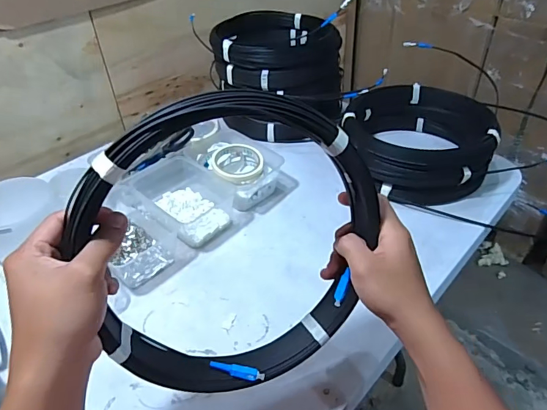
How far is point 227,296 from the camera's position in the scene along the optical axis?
622 millimetres

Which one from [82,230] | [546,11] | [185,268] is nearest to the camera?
[82,230]

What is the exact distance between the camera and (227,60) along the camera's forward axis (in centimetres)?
84.8

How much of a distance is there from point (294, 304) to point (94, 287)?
1.126ft

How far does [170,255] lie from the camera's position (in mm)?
682

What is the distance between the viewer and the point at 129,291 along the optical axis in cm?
63.2

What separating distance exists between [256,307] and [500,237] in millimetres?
1331

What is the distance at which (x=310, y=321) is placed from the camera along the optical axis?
0.446 m

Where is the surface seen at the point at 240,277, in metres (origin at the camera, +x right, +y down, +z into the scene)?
(-0.051, 0.111, 0.648)

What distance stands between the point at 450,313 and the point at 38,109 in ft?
4.414

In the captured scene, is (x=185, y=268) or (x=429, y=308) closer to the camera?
(x=429, y=308)

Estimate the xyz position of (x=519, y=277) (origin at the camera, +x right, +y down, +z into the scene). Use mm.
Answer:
(882, 261, 1492)

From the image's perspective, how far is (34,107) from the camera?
0.917 m

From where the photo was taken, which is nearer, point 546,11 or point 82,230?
point 82,230

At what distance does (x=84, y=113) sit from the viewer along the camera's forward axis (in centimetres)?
100.7

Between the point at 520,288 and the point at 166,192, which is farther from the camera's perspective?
the point at 520,288

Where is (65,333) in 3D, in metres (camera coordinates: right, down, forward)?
(-0.140, 0.087, 0.282)

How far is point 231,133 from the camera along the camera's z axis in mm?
862

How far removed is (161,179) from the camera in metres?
0.794

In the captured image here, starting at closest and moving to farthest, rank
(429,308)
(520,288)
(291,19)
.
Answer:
(429,308), (291,19), (520,288)

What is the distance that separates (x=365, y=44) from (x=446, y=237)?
1127 mm

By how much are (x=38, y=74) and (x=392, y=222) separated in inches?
33.34

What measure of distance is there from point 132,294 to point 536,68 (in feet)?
4.083
